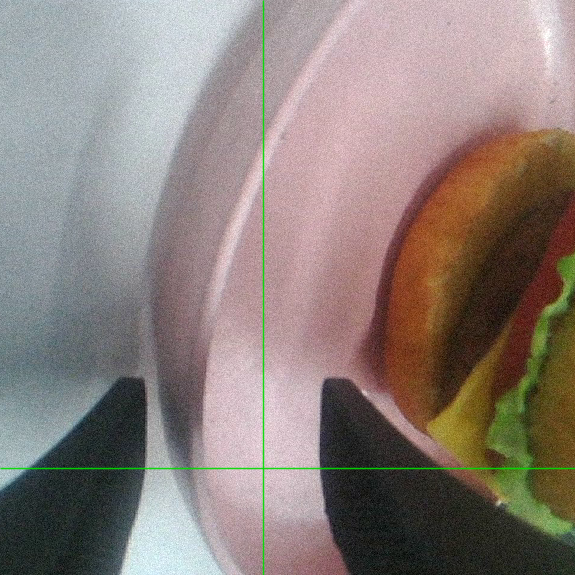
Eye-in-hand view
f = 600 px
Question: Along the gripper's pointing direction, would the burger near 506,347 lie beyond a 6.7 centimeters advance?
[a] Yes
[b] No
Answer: [b] No

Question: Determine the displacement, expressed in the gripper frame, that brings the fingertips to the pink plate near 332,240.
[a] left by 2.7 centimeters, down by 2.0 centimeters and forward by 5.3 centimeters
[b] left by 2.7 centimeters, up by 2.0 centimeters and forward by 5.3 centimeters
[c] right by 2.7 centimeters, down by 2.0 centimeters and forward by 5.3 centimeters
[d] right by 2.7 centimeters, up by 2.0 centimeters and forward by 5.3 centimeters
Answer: [d] right by 2.7 centimeters, up by 2.0 centimeters and forward by 5.3 centimeters

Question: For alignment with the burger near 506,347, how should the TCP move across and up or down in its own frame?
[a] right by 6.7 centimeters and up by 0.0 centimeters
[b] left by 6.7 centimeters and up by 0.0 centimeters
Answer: [a] right by 6.7 centimeters and up by 0.0 centimeters

